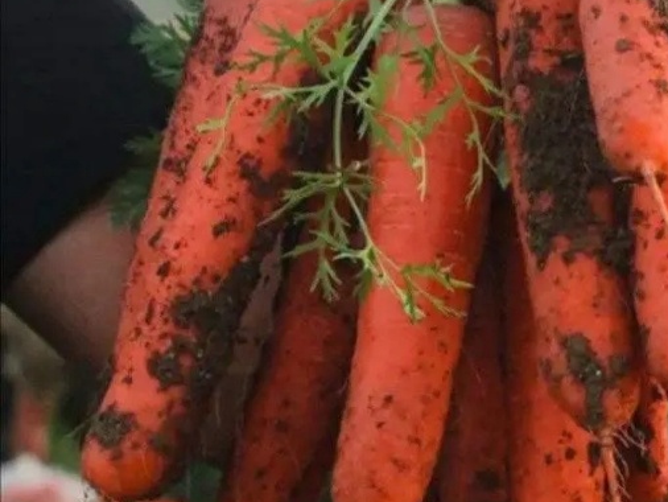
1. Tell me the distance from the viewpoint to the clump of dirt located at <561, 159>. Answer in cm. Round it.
74 centimeters.
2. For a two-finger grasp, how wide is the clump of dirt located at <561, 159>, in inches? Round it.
1 inch.
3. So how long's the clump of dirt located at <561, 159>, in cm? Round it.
7 centimeters.
